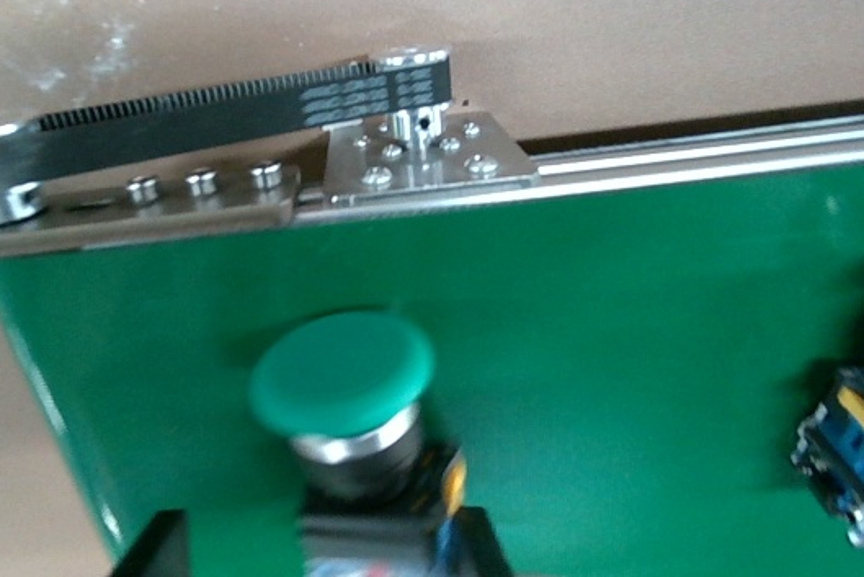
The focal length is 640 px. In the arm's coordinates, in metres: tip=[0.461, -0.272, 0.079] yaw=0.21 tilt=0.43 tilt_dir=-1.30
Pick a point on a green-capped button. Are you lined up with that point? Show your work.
Green-capped button: pixel (340, 373)
Going straight down, the gripper lands at: (323, 536)
Gap right in the image ≈ 0.007 m
Gap up in the image ≈ 0.046 m
Image right, in the arm's axes = (cos(yaw), sin(yaw)) = (cos(0.21), sin(0.21)) = (0.978, 0.208)
Image up, in the arm's axes = (-sin(yaw), cos(yaw)) = (-0.208, 0.978)
Move = gap right · image right + gap up · image up = 0.007 · (0.978, 0.208) + 0.046 · (-0.208, 0.978) = (-0.003, 0.046) m
Goal = tip + move = (0.461, -0.272) + (-0.003, 0.046) = (0.458, -0.226) m
Length of the move = √((-0.003)² + 0.046²) = 0.046 m
Lined up (within 0.02 m)? 0.046 ≥ 0.02, so no
